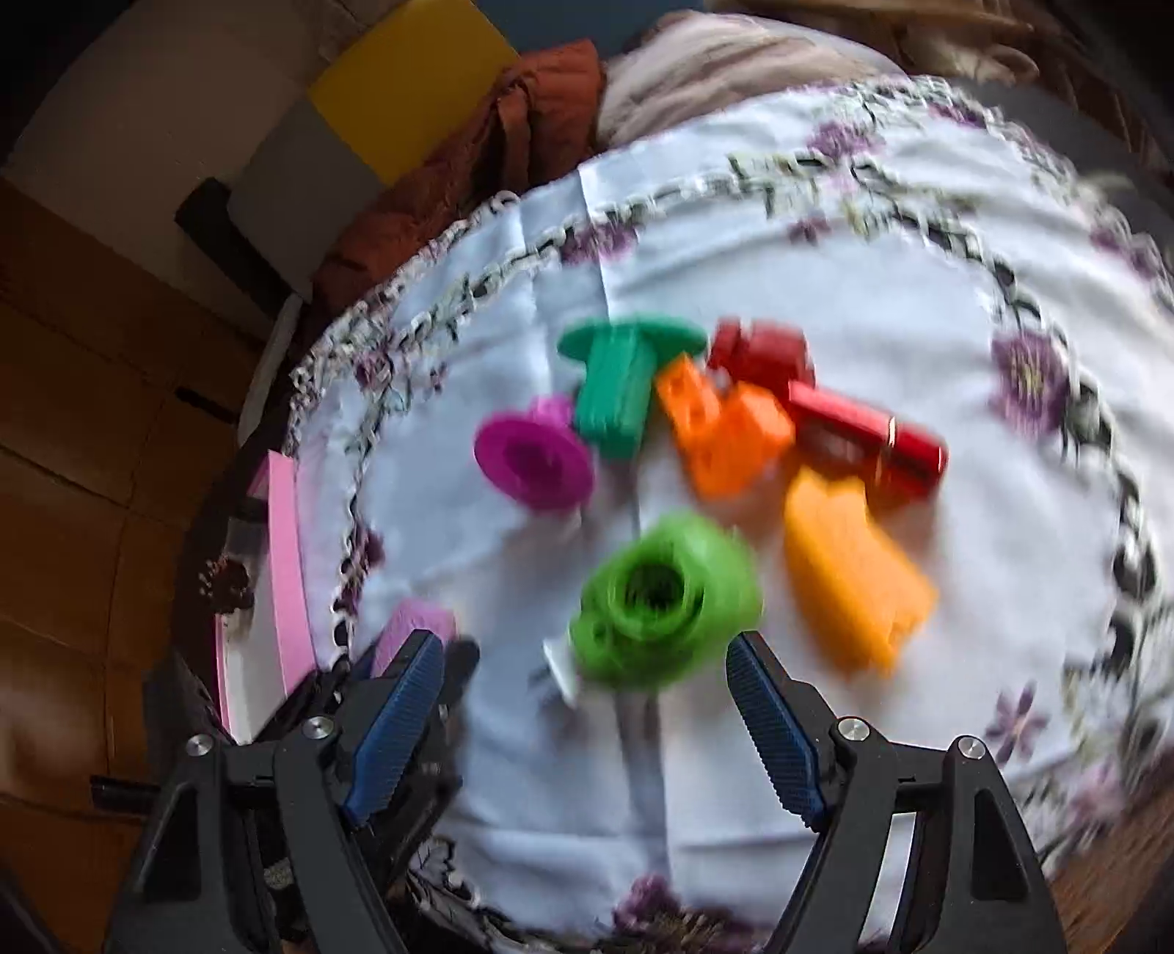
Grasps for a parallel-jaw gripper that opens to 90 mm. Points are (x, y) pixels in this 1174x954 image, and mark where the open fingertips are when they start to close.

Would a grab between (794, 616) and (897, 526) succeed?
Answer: Yes

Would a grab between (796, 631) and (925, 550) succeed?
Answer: Yes

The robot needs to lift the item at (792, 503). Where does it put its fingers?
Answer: [[789, 618], [905, 531]]

